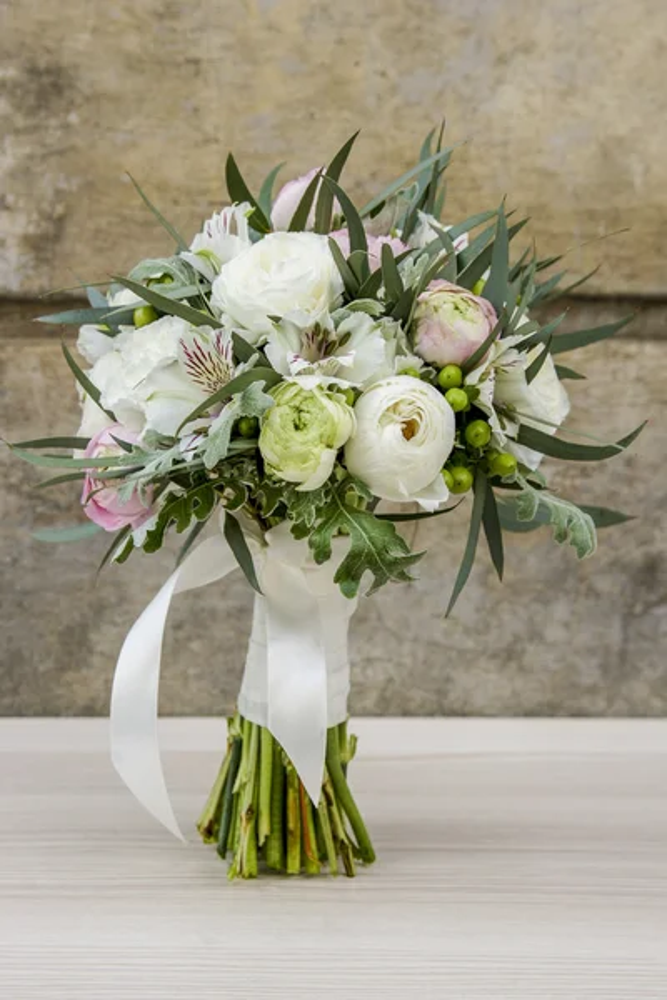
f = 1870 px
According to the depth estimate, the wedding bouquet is 0.783 m from the camera.
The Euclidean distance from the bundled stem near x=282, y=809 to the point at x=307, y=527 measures 0.161 m.
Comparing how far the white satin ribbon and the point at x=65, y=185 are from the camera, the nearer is the white satin ribbon.
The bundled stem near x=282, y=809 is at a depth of 0.901 m.
